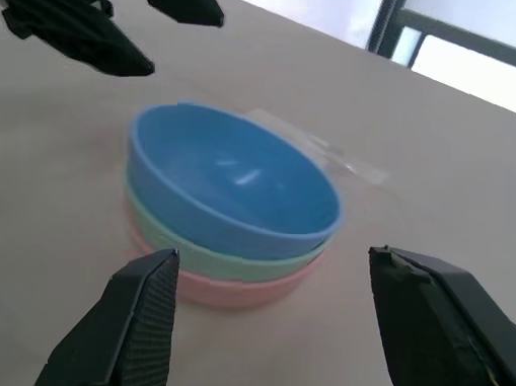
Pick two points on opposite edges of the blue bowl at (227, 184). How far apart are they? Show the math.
True size ≈ 12.4 cm
Endpoints: (130, 145), (337, 228)
Size in pixels = √((337 - 130)² + (228 - 145)²) = 223 px
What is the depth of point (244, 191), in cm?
30.5
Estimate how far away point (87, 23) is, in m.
0.20
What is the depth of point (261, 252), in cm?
21.3
